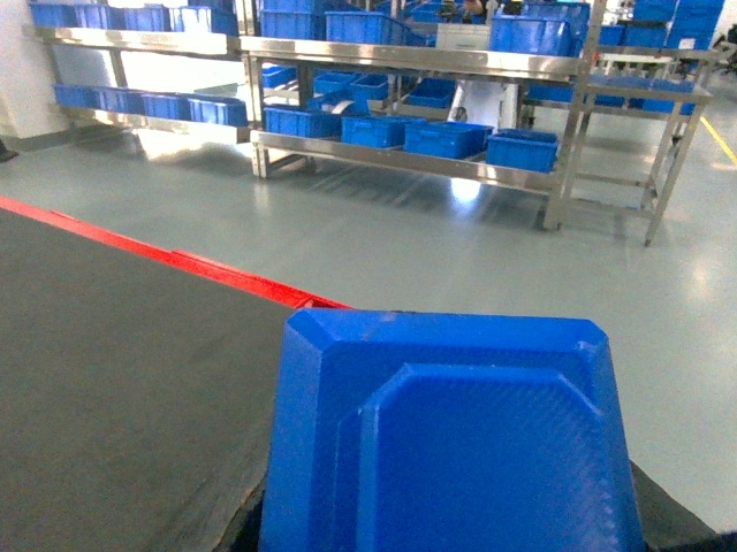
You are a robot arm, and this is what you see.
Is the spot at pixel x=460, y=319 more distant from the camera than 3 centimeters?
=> Yes.
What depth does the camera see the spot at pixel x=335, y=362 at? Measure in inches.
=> 2.5 inches.
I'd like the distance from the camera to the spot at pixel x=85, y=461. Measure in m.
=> 0.333 meters.
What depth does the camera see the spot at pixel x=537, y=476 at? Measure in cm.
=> 6.2 centimeters.
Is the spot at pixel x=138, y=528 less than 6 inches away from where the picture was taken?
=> No.
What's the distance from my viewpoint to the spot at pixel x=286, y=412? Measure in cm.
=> 6.6 centimeters.
